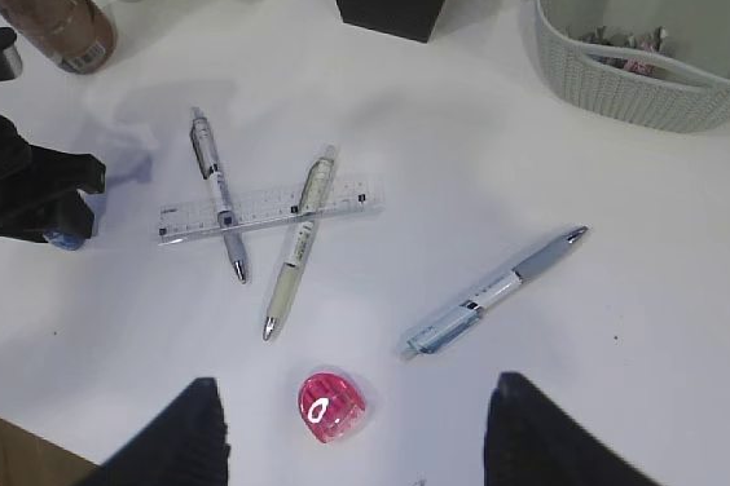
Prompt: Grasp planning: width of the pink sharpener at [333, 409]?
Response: 4.1 centimetres.

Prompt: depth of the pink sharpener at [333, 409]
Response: 40.4 centimetres.

